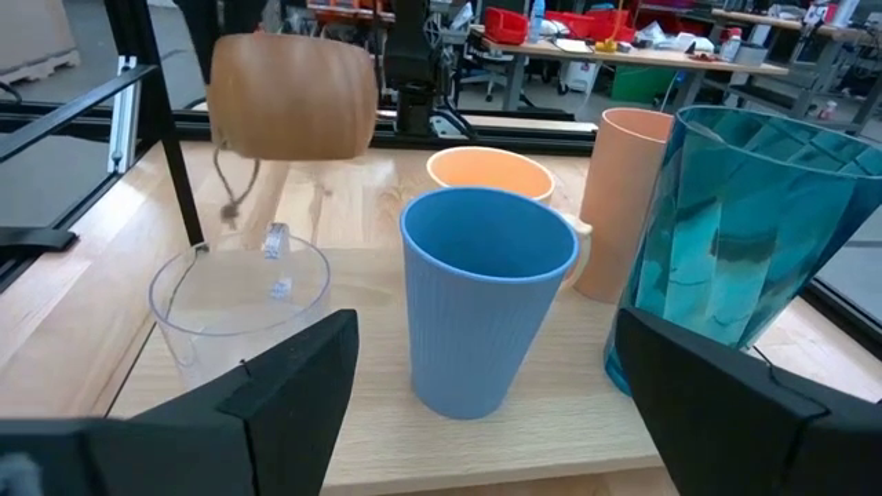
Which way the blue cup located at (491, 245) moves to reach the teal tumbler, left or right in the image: right.
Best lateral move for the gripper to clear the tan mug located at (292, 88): right.
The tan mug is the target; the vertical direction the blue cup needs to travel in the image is up.
